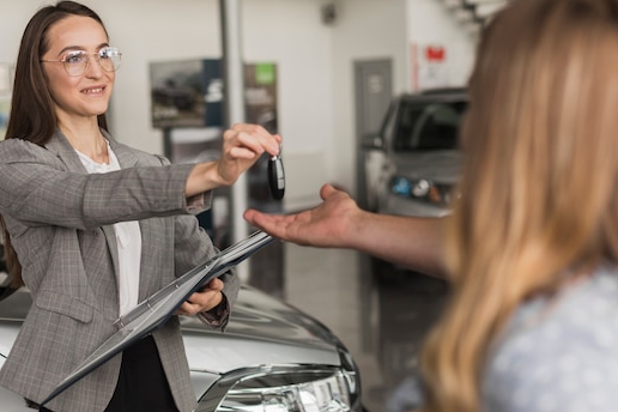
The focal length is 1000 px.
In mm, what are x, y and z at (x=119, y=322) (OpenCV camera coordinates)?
(-397, 244, 2090)

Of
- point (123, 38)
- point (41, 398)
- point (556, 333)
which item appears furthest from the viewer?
point (123, 38)

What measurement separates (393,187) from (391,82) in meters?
5.66

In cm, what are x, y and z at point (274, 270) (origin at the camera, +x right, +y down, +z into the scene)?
(-33, 62, 970)

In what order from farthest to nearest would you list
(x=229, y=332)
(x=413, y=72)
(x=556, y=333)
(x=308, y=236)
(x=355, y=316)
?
(x=413, y=72) → (x=355, y=316) → (x=229, y=332) → (x=308, y=236) → (x=556, y=333)

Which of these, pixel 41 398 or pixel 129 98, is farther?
pixel 129 98

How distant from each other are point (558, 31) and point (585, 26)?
1.1 inches

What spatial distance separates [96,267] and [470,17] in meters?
13.1

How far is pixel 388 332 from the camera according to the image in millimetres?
6946

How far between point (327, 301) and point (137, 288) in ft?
19.5

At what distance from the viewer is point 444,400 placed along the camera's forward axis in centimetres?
105

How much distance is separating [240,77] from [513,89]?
7073 mm

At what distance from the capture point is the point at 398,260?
169cm

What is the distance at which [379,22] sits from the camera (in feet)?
45.6

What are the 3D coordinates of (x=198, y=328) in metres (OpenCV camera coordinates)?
(-0.32, 0.35, 2.84)

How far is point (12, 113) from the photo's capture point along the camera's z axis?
2.21 metres

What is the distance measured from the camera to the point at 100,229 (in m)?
2.12

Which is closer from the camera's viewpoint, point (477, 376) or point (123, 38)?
point (477, 376)

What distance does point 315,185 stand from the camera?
14.2m

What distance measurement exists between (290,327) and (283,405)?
14.9 inches

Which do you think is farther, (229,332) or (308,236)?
(229,332)

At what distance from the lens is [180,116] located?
10144mm

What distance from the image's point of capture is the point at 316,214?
1.67 meters
